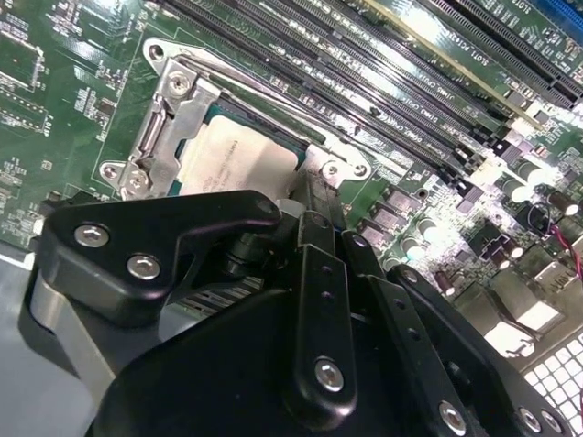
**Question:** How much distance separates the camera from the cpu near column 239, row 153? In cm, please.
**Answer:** 14.8 centimeters.

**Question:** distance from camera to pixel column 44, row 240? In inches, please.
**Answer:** 2.6 inches.

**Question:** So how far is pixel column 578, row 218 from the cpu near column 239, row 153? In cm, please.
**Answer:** 16.0 centimeters.

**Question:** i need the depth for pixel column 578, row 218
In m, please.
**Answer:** 0.170 meters.

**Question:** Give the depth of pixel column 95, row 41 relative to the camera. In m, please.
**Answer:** 0.134 meters.

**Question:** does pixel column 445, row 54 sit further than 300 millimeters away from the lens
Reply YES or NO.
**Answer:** NO.

